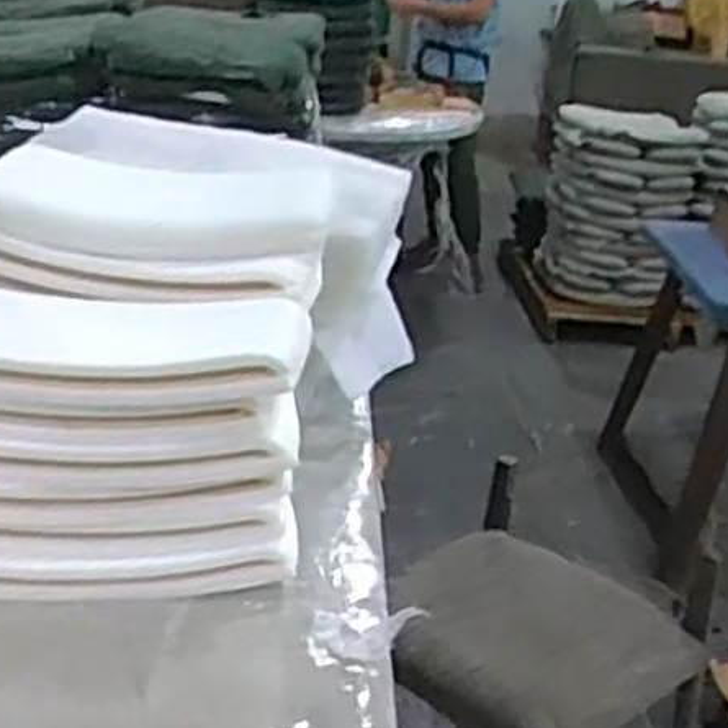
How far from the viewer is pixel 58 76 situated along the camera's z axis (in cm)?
236.2

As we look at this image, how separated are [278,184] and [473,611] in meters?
0.846

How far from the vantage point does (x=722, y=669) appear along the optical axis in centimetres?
222.5

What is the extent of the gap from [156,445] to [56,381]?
126mm

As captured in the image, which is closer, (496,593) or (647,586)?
(496,593)

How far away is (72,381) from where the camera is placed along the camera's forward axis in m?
1.171

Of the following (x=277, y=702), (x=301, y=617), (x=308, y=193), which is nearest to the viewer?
(x=277, y=702)

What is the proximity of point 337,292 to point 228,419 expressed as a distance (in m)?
0.417

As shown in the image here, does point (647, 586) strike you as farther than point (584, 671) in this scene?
Yes

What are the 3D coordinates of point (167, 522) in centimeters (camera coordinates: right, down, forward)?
(-21.3, 17.2, 119.1)

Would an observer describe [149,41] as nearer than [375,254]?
No

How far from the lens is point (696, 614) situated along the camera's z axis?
5.883 ft

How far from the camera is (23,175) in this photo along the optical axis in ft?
4.538

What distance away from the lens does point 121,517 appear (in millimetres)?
1192

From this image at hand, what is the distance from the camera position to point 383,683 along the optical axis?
3.746ft

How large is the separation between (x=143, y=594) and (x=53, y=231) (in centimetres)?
47.7

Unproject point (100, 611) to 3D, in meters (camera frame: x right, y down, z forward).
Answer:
(-0.289, 0.271, 1.203)

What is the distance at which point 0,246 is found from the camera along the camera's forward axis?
54.13 inches

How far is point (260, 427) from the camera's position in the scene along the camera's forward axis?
1.166 m

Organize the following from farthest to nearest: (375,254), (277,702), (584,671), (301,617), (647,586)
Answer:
(647,586) → (584,671) → (375,254) → (301,617) → (277,702)

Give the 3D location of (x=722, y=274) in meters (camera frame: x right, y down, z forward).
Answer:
(0.815, -0.204, 2.570)

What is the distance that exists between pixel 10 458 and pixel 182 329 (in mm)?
269

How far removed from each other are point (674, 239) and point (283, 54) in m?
1.069
